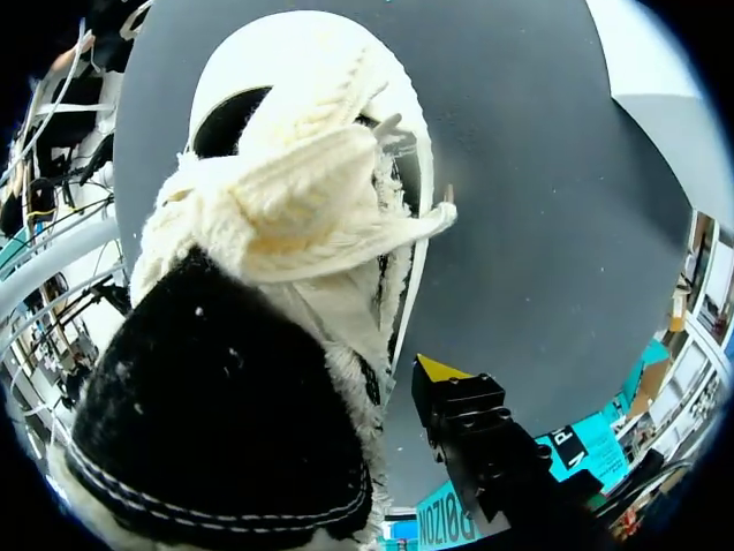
### Verify: the spot at [428, 321] has smaller depth from the camera than the spot at [506, 397]. Reply YES or NO.
YES

### How far away does the spot at [469, 266] sit from the point where this was shot (mm)? No need to be exact. Number only.
126

### The spot at [521, 339] from the spot at [506, 397], distance (mm)? No need to be exact. Number only.
74

### How far is the spot at [428, 312] from the spot at [428, 321] (mm)? No need to be exact. Number only.
6

### So how far is the spot at [469, 266] from the spot at [534, 194] (mm)? No need to be exact. Number only.
58

### Estimate the camera's range to the spot at [534, 194]. Measure in mm. No need to be exact. Number only.
107

### Give me the depth of the spot at [521, 339]. Measure in mm. No need to be exact. Number only.
149

### Find the distance between the spot at [507, 111] and the camera. Measure in mm. No need to be exact. Number only.
89

